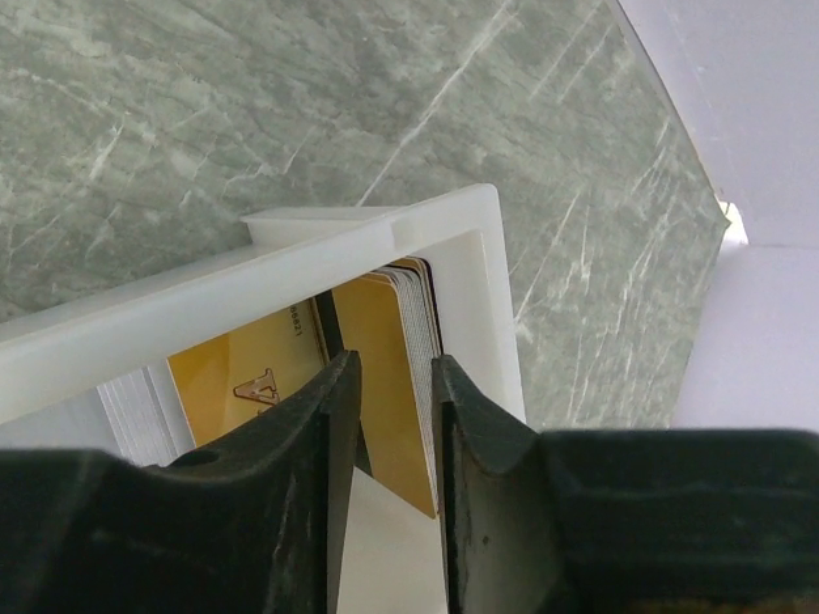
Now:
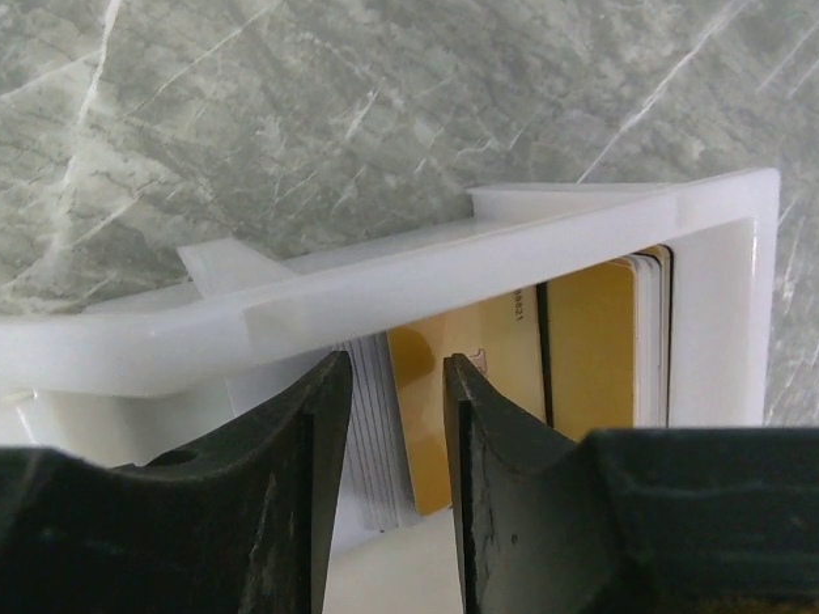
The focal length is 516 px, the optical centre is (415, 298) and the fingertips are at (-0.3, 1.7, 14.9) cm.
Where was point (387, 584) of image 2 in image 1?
out of view
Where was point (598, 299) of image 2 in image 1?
[373, 310]
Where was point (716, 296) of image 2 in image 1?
[466, 300]
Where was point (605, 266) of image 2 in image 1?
[362, 281]
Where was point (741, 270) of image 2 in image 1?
[479, 276]
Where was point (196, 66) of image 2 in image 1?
out of view
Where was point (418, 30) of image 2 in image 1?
[160, 61]
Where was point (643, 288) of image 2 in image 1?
[404, 297]
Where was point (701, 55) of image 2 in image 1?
[471, 70]
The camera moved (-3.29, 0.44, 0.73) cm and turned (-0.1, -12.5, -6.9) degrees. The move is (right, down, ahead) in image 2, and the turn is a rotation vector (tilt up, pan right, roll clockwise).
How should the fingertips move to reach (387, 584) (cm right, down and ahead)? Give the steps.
Same point in image 1: out of view, so can't triangulate
Depth by eye ≈ 17.9 cm
Right of the camera = (x − centre x) × depth ÷ focal length = (387 − 415) × 17.9 ÷ 516 = -1.0 cm
Down from the camera = (y − centre y) × depth ÷ focal length = (584 − 298) × 17.9 ÷ 516 = 9.9 cm
From the fingertips = (right, down, depth) − fingertips = (-1.0, 9.9, 17.9) − (-0.3, 1.7, 14.9) = (-0.7, 8.2, 3.0) cm
Between the fingers? no
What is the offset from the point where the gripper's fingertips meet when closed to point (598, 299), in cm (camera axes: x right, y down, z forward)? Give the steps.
Same point in image 1: (373, 310)
Lens distortion: small
With the camera's turn undone = (373, 310) rotated by (0.1, 12.5, 6.9) degrees = (485, 311)
Shift in x = 485 − 598 = -113 px
Pixels from centre = 485 − 415 = 70 px
Depth = (focal length × move right − pixels from centre × move ahead) ÷ shift = (516 × (-3.29) − 70 × 0.73) ÷ (-113) = (-1697.64 − 51.1) ÷ (-113) = -1748.74 ÷ (-113) = 15.5 cm
Right of the camera = (x − centre x) × depth ÷ focal length = (598 − 415) × 15.5 ÷ 516 = 5.5 cm
Down from the camera = (y − centre y) × depth ÷ focal length = (299 − 298) × 15.5 ÷ 516 = 0.0 cm
From the fingertips = (right, down, depth) − fingertips = (5.5, 0.0, 15.5) − (-0.3, 1.7, 14.9) = (5.8, -1.7, 0.6) cm
Between the fingers? no
